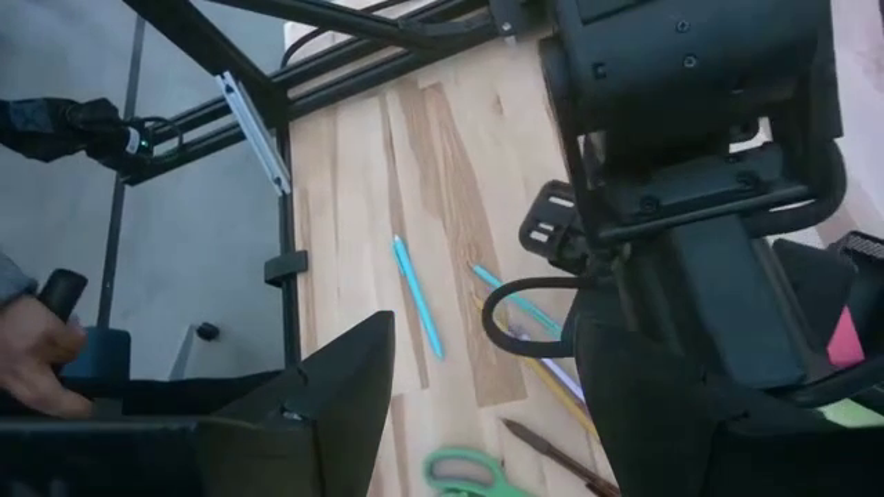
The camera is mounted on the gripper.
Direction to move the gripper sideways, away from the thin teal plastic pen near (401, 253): right.
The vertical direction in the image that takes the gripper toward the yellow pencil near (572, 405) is down.
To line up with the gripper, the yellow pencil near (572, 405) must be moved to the left in this image.
